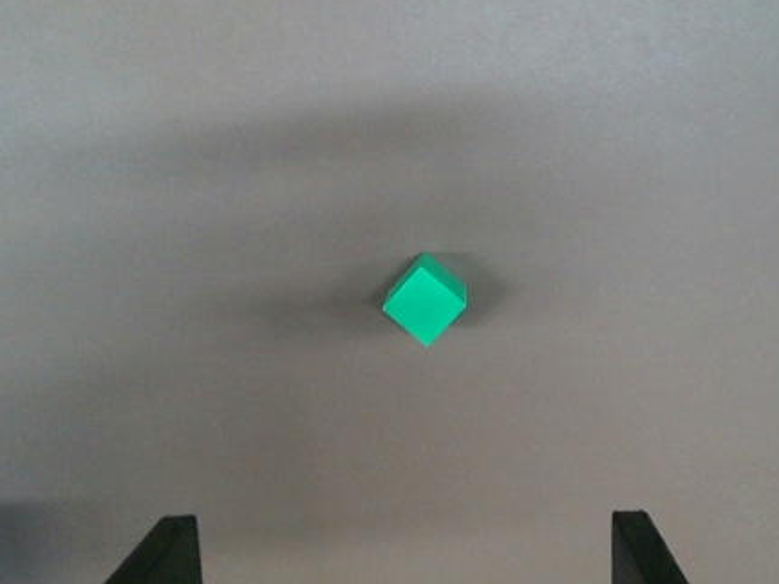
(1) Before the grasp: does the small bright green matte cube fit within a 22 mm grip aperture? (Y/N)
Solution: N
